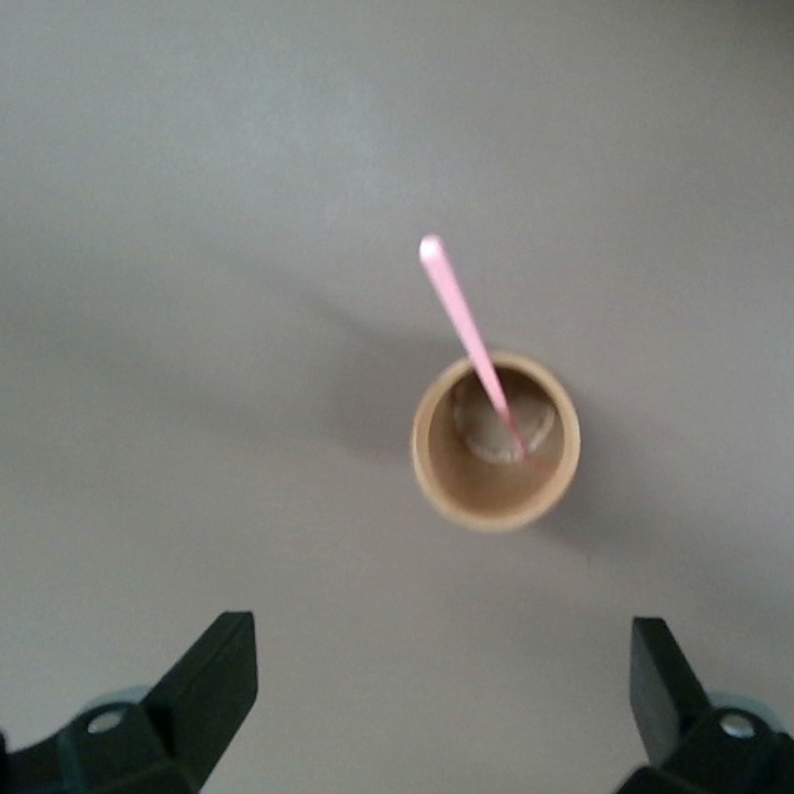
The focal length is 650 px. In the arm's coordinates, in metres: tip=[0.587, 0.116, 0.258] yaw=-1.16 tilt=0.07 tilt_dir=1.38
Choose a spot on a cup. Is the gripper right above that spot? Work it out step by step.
Cup: pixel (475, 478)
Spot straight below the gripper: (494, 459)
Gap right in the image ≈ -0.010 m
Gap up in the image ≈ -0.005 m
Image right, in the arm's axes = (cos(yaw), sin(yaw)) = (cos(-1.16), sin(-1.16)) = (0.399, -0.917)
Image up, in the arm's axes = (-sin(yaw), cos(yaw)) = (0.917, 0.399)
Move = gap right × image right + gap up × image up = -0.010 × (0.399, -0.917) + (-0.005) × (0.917, 0.399) = (-0.009, 0.007) m
Target = tip + move = (0.587, 0.116) + (-0.009, 0.007) = (0.578, 0.123) m
Length of the move = √((-0.009)² + 0.007²) = 0.011 m
Lined up (within 0.02 m)? 0.011 < 0.02, so yes
